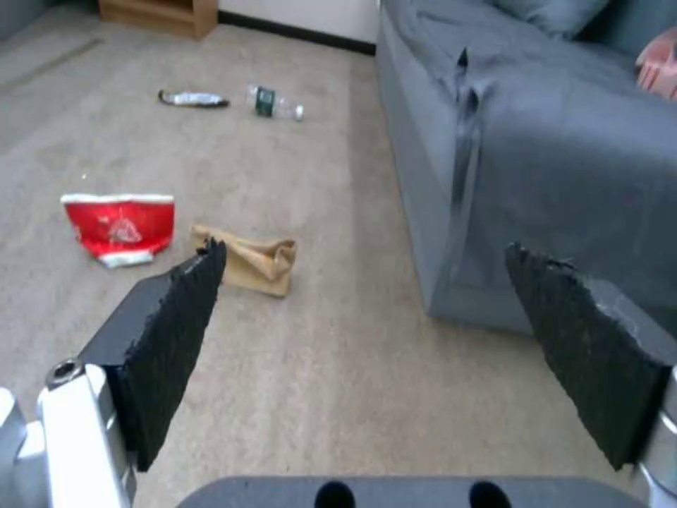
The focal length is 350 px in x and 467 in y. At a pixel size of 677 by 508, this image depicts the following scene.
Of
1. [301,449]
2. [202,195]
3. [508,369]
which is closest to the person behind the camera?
[301,449]

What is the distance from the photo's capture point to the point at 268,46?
63.85 inches

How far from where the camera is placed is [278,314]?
0.585 metres

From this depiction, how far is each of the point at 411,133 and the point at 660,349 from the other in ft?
2.407

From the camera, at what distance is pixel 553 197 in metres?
0.446

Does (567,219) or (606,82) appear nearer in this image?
(567,219)

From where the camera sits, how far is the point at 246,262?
0.596 m

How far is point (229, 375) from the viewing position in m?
0.496

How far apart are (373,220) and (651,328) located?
73.9 cm

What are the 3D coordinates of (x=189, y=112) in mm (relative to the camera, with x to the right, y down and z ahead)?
(-453, -329, 1036)

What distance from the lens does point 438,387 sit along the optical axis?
543 mm

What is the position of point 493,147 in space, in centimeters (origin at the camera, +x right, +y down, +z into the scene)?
(19.4, -10.3, 42.9)

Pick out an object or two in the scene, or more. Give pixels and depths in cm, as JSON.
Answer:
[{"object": "brown bag", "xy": [251, 265], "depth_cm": 59.6}, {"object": "red cup", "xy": [119, 225], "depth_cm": 58.3}]

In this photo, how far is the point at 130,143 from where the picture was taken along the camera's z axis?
0.862 metres

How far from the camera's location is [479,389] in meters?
0.553

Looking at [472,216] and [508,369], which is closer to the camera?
[472,216]

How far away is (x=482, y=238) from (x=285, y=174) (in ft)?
1.816

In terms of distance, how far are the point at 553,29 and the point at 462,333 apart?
83.2 cm
